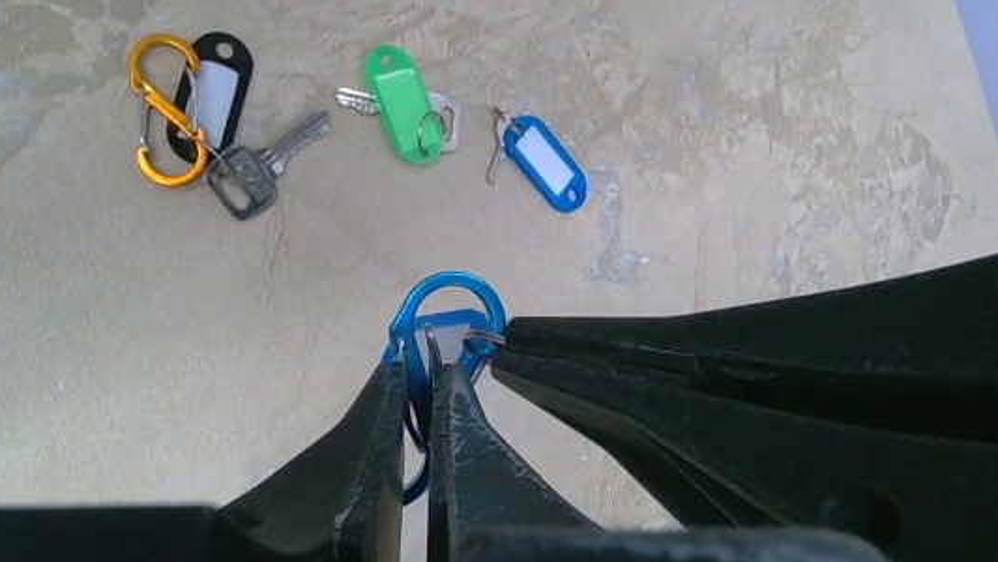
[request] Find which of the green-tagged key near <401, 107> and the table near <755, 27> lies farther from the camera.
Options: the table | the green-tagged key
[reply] the table
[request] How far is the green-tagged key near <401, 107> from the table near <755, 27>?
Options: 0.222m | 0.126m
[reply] 0.222m
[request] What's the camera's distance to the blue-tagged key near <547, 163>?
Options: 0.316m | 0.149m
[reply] 0.316m
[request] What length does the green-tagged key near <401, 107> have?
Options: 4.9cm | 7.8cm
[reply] 4.9cm
